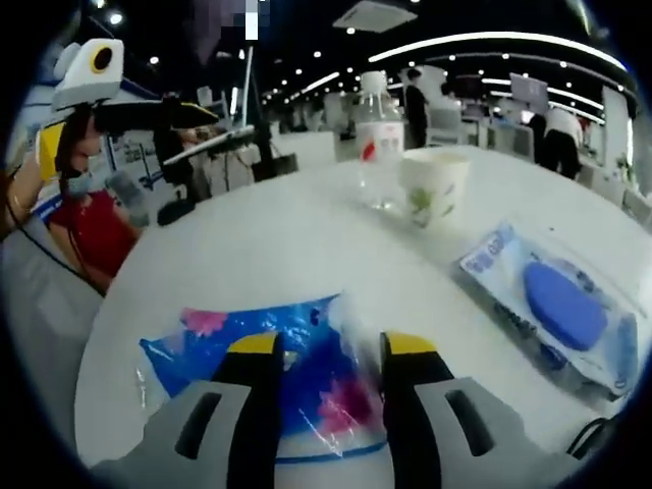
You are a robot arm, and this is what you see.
Query: What's the depth to the blue plastic packet seen at (295,377)?
A) 2.3 centimetres B) 9.8 centimetres C) 4.8 centimetres
Result: B
Query: I want the one farther from the camera, the white bench seen at (275,245) or the paper cup seen at (433,188).
A) the paper cup B) the white bench
Result: B
Query: Camera distance of the red label seen at (368,153)?
A) 24.0 centimetres B) 15.6 centimetres
Result: A
Query: What's the distance to the surface at (427,302) from the camera position?
A) 13.9 centimetres B) 51.5 centimetres C) 26.8 centimetres
Result: A
Query: Compared with the surface at (341,375), is the surface at (295,261) farther from the camera?
A) No B) Yes
Result: B
Query: Estimate the distance between the camera and the surface at (323,251).
A) 21.1 centimetres B) 15.0 centimetres
Result: A
Query: Compared to the surface at (252,237), how much farther from the lens is the surface at (214,218)?
A) 4.9 centimetres B) 21.5 centimetres C) 13.2 centimetres D) 8.1 centimetres
Result: D
Query: Give me the depth of the surface at (275,212).
A) 89.8 centimetres B) 44.6 centimetres C) 63.3 centimetres D) 31.5 centimetres
Result: D
